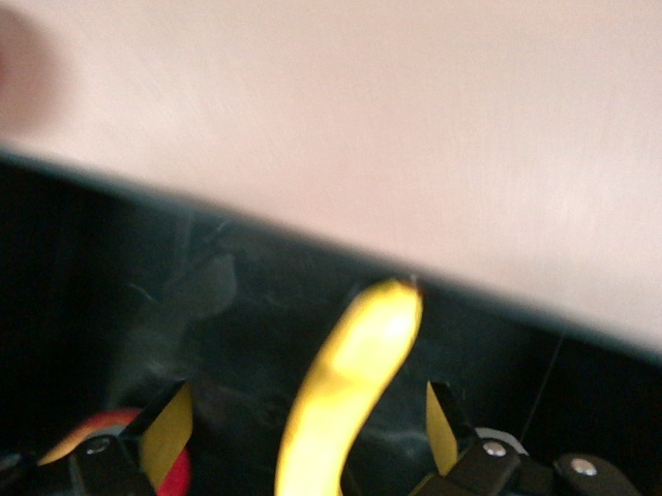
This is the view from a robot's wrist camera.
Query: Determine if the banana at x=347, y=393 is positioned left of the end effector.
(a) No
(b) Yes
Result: a
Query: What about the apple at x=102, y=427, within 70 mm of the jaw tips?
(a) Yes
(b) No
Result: b
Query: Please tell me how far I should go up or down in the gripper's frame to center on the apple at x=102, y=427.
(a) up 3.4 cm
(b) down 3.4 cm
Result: b
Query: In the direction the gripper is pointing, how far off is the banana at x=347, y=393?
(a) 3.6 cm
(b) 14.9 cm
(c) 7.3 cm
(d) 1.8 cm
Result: a
